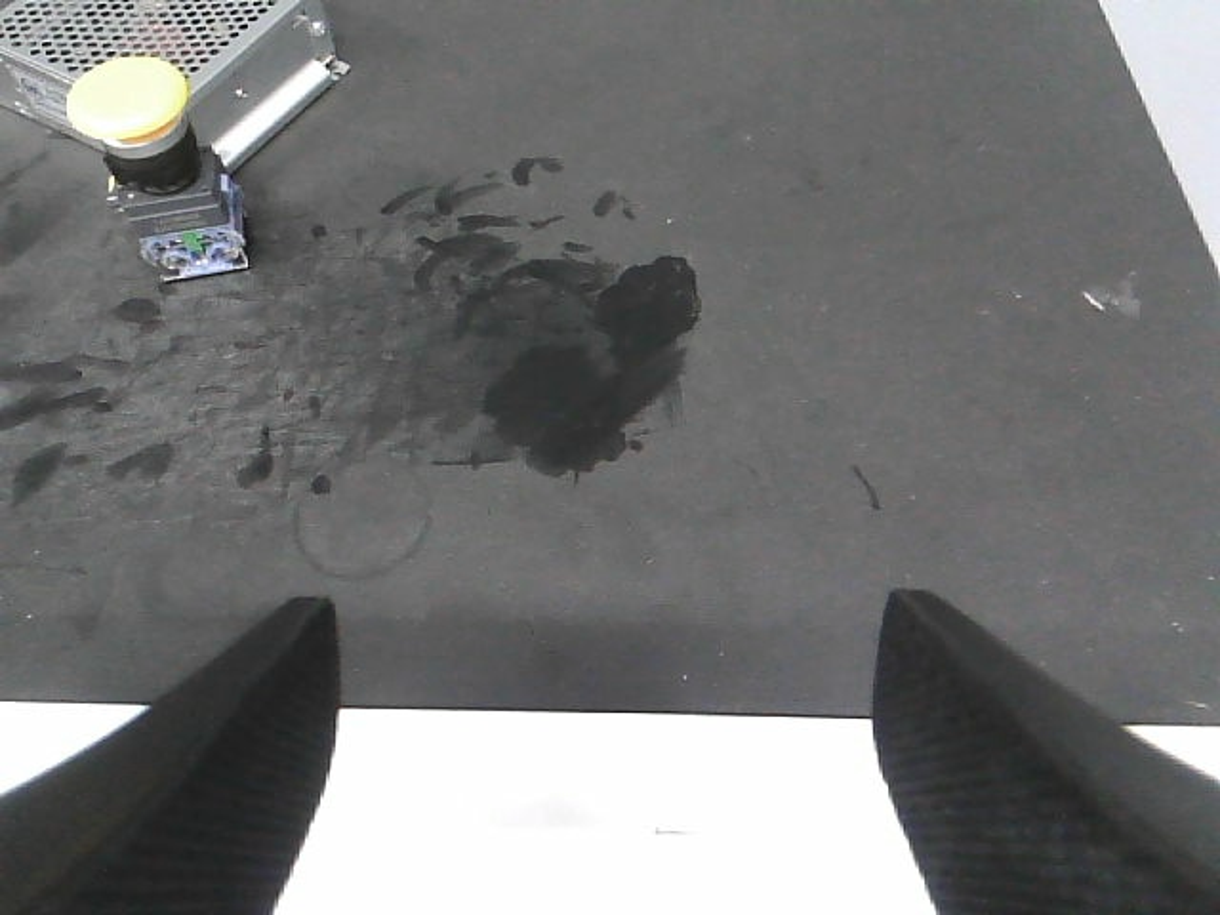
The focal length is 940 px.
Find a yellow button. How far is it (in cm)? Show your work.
Position in the image: (128, 100)
Opposite edges: (67, 100), (187, 100)
Size in pixels = 187 - 67 = 120 px
Physical size ~ 3.8 cm
Distance = focal length * physical size / size in pixels = 940 * 3.8 / 120 = 29.8 cm
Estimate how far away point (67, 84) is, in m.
0.378
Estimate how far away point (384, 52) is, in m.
0.446
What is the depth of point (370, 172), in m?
0.402
